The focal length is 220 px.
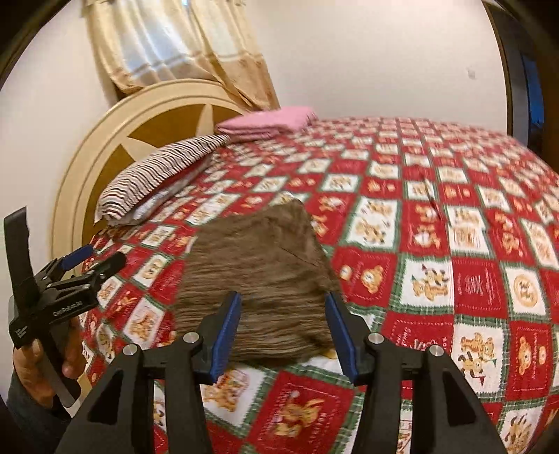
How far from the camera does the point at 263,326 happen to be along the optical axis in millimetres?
210

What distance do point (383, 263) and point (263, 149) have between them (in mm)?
790

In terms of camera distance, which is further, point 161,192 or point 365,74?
point 365,74

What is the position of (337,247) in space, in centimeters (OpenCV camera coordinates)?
(8.1, 1.2, 30.7)

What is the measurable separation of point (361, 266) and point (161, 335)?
11.34 inches

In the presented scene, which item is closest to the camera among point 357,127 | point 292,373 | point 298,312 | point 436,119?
point 292,373

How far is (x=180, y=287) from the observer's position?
9.65 inches

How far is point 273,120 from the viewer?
105.8cm

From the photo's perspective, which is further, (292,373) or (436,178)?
(436,178)

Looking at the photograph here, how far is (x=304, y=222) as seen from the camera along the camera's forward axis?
0.950ft

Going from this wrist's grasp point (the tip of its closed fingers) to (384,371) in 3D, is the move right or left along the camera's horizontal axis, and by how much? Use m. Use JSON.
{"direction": "right", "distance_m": 0.032}

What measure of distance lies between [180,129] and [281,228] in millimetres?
1095

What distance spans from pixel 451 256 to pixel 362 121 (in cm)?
111.5

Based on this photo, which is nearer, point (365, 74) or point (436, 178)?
point (436, 178)

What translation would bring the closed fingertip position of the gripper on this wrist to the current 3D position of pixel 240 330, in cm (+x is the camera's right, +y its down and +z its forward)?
(-4.6, 6.1, 8.3)

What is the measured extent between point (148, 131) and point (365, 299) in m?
1.166

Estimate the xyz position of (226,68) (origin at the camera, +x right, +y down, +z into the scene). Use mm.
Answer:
(-389, -1192, 1111)

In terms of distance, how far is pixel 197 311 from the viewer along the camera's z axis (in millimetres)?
217

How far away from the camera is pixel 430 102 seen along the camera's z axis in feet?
4.322

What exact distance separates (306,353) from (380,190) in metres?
0.363

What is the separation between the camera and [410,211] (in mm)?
331

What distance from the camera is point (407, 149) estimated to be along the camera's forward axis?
57.1 centimetres

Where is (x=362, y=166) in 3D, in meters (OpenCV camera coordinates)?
(0.211, -0.195, 0.518)

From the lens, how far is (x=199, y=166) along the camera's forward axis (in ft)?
2.576

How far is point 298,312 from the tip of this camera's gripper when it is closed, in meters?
0.094

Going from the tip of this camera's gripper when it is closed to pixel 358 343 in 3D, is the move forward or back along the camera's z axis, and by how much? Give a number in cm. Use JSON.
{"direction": "back", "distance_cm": 5.7}

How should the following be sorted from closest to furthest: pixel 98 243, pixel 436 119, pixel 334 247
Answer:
pixel 334 247 < pixel 98 243 < pixel 436 119
